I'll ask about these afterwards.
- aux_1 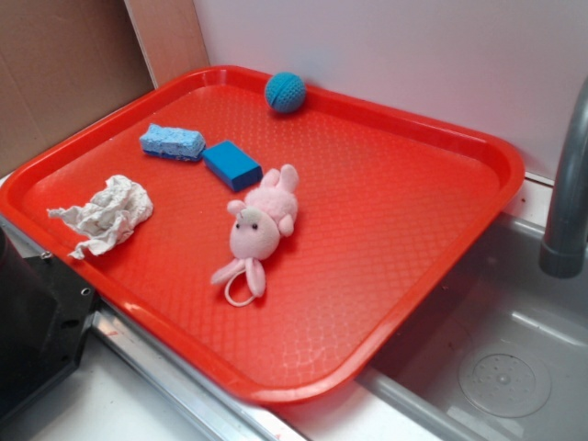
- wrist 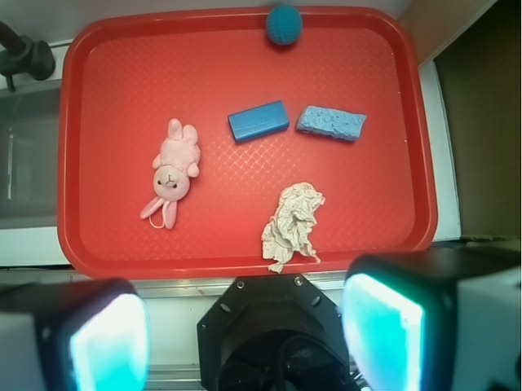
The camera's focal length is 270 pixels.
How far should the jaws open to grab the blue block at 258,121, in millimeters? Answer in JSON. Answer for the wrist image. {"estimate_mm": 32}
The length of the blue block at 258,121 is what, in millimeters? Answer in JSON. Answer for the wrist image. {"estimate_mm": 62}
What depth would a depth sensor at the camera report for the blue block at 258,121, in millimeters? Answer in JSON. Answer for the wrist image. {"estimate_mm": 292}
